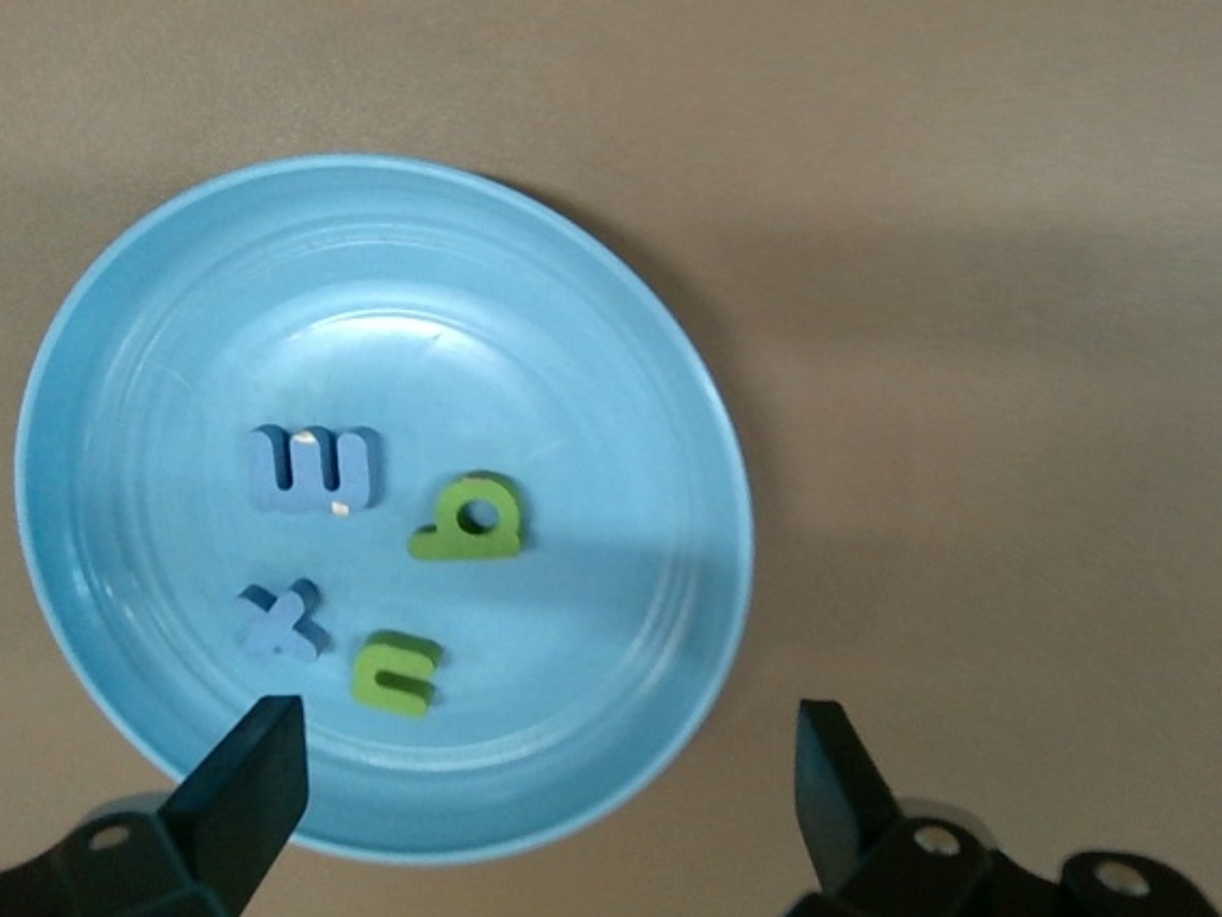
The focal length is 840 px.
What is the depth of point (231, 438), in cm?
24.0
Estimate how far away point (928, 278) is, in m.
0.221
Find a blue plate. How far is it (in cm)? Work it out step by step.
Location: (553, 336)
Edges: (48, 331), (723, 680)
Span in the image = sqrt((723 - 48)^2 + (680 - 331)^2) = 760 px
Real span ≈ 19.8 cm
Distance from the camera = focal length * real span / span in the image = 840 * 19.8 / 760 = 21.9 cm
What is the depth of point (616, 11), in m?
0.210
